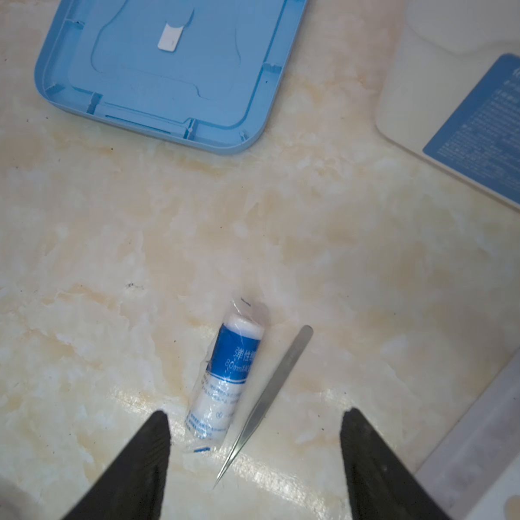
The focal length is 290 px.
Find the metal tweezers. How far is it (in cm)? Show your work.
Location: (267, 395)
Endpoints: (217, 482), (309, 326)
Size in the image = √((309 - 217)² + (482 - 326)²) = 181 px
True size ≈ 13.7 cm
Distance = focal length · true size / size in the image = 290 · 13.7 / 181 = 22.0 cm
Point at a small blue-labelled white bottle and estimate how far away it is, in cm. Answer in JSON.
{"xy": [230, 374], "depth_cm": 21.2}
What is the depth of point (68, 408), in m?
0.255
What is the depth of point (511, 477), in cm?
16.7
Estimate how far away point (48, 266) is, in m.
0.277
